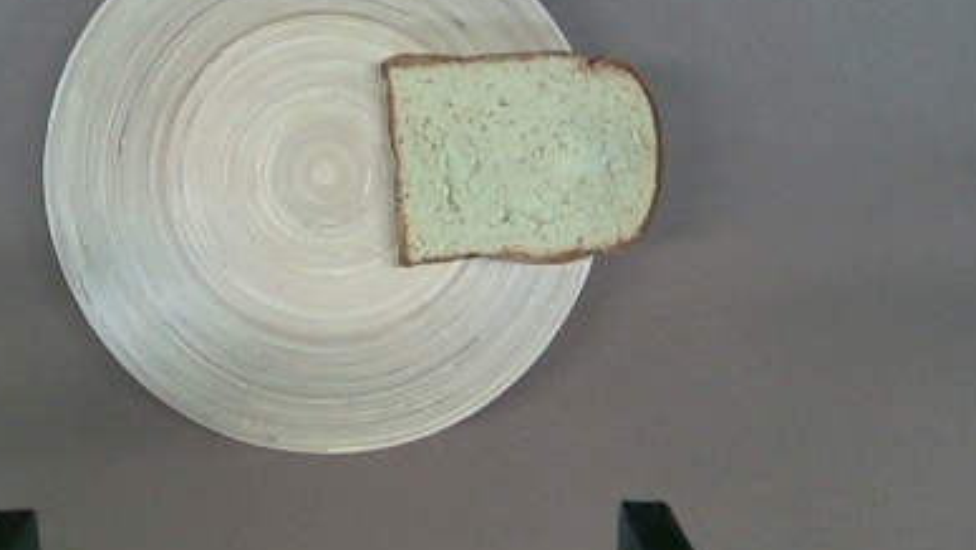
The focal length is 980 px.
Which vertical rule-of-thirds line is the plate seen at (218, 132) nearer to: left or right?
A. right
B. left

B

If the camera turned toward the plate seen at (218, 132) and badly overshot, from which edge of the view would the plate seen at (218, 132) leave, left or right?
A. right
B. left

A

